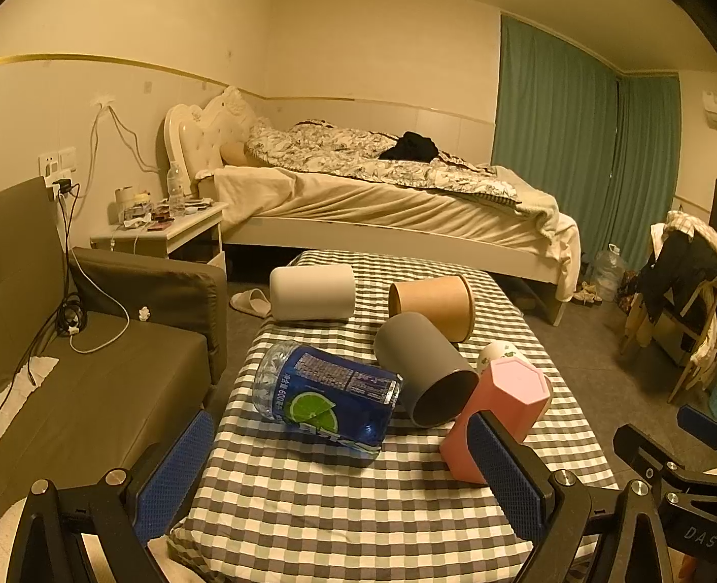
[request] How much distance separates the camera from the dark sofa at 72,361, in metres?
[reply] Around 0.483 m
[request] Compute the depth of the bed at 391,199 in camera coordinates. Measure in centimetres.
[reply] Around 131.4 cm
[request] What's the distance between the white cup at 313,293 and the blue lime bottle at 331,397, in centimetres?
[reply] Around 17.4 cm
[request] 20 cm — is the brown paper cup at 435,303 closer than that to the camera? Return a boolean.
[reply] False
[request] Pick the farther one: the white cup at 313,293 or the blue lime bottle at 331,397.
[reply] The white cup
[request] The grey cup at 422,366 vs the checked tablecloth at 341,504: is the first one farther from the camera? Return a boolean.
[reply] True
